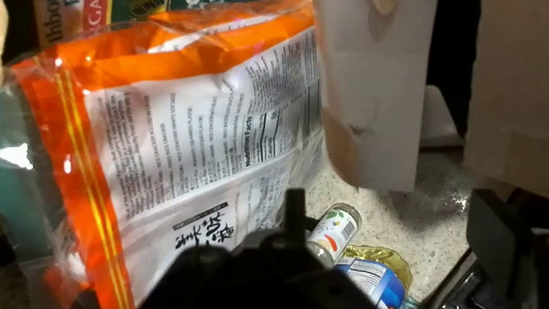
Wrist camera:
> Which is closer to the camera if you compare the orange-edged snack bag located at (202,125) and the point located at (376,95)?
the point located at (376,95)
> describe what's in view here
A black gripper reaches toward a speckled countertop with a large orange and white food bag on the left, a small jar with a white label, a blue and gold packet, and some pale paper or card hanging at the upper right.
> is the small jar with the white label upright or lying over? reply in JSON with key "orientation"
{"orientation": "lying over"}
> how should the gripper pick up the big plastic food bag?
Pinch it gently by an edge
